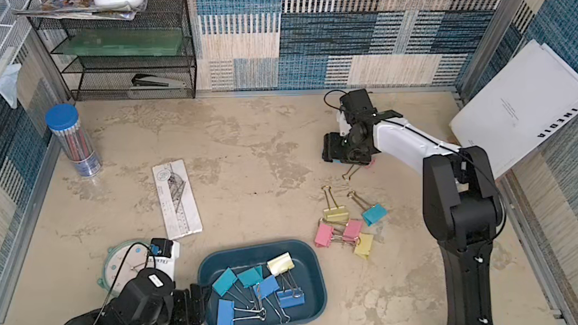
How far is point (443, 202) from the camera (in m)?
0.60
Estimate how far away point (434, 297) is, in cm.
86.1
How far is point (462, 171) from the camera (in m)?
0.64
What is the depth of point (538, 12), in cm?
95.3
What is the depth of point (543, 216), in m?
0.96
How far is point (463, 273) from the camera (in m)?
0.62
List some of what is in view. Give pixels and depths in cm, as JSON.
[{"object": "packaged ruler card", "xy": [182, 218], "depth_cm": 97.2}, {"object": "teal plastic storage box", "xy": [250, 287], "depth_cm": 85.6}, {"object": "black wire shelf rack", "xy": [110, 36], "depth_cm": 102.4}, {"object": "green tray on shelf", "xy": [156, 41], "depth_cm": 107.9}, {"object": "blue-lid pencil tube", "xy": [64, 120], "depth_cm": 91.5}]
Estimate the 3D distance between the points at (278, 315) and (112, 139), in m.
0.63
